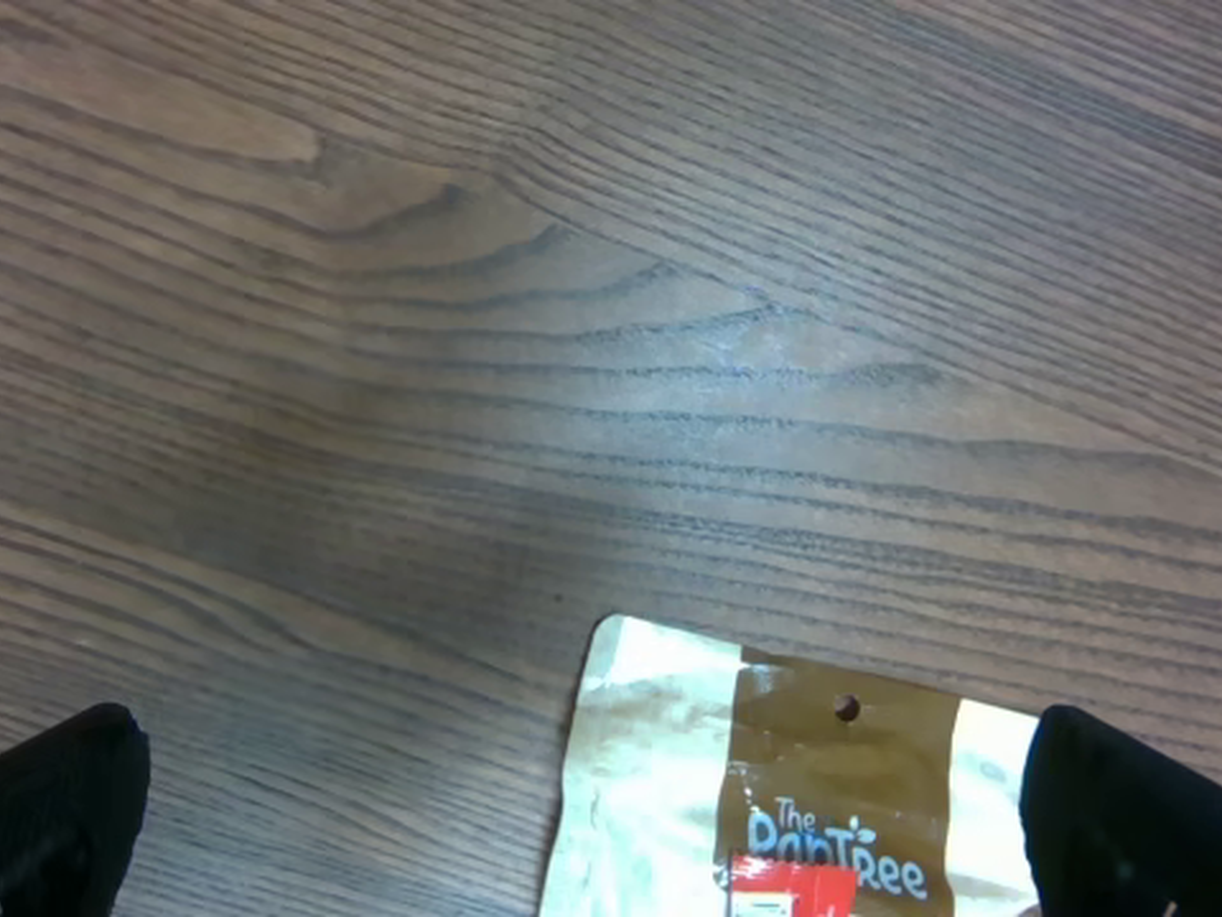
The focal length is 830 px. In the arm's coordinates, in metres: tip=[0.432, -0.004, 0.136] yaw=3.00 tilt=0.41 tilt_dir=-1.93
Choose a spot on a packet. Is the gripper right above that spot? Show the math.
Packet: pixel (726, 778)
Going straight down, the gripper lands at: (526, 547)
Error right in the image ~ 0.059 m
Error up in the image ~ -0.068 m
Image right, in the arm's axes = (cos(yaw), sin(yaw)) = (cos(3.00), sin(3.00)) = (-0.990, 0.141)
Image up, in the arm's axes = (-sin(yaw), cos(yaw)) = (-0.141, -0.990)
Move = error right * image right + error up * image up = 0.059 * (-0.990, 0.141) + (-0.068) * (-0.141, -0.990) = (-0.049, 0.076) m
Goal = tip + move = (0.432, -0.004) + (-0.049, 0.076) = (0.383, 0.072) m
Length of the move = sqrt((-0.049)**2 + 0.076**2) = 0.090 m
Lined up (within 0.02 m)? 0.090 >= 0.02, so no
